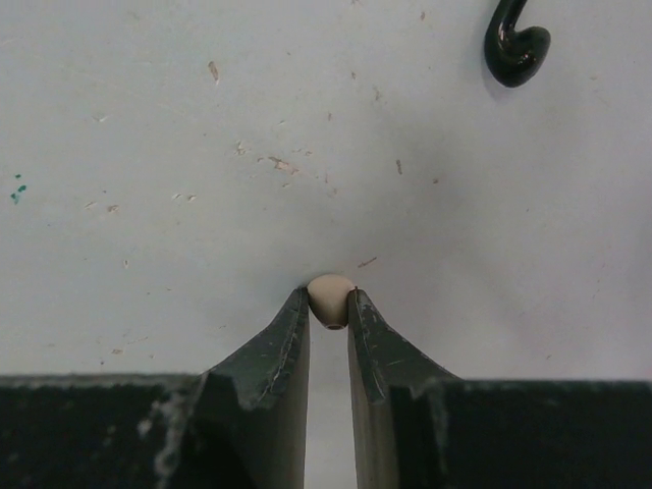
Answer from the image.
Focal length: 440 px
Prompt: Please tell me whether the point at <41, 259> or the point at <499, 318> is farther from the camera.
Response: the point at <499, 318>

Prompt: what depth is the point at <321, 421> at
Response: around 213 millimeters

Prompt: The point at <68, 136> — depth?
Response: around 90 millimeters

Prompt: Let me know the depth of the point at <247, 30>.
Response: around 92 millimeters

